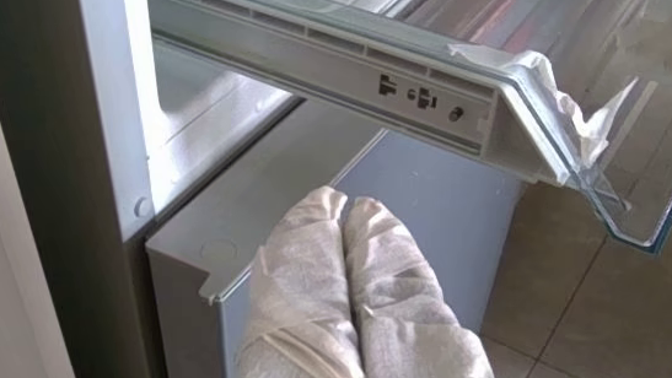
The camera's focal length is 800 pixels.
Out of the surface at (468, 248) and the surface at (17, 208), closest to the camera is the surface at (17, 208).
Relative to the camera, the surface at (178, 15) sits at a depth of 42.2 centimeters.
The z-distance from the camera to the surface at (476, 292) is 103.5 centimeters.
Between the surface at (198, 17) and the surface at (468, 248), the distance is 52.2 centimeters.
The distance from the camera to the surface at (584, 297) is 149.9 centimeters.
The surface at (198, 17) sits 41.6 centimeters from the camera.
